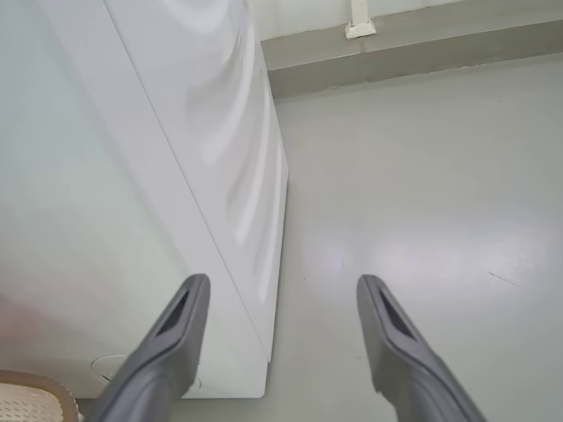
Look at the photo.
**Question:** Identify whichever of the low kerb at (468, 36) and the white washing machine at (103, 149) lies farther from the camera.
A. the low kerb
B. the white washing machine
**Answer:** A

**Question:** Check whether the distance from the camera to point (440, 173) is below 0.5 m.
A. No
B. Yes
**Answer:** A

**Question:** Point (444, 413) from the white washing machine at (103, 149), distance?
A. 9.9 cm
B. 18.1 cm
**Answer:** B

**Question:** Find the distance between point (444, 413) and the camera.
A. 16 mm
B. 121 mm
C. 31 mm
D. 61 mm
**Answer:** D

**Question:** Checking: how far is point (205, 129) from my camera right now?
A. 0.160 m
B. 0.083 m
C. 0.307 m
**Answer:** C

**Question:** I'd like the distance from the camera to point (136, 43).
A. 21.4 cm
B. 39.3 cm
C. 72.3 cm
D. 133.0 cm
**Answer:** A

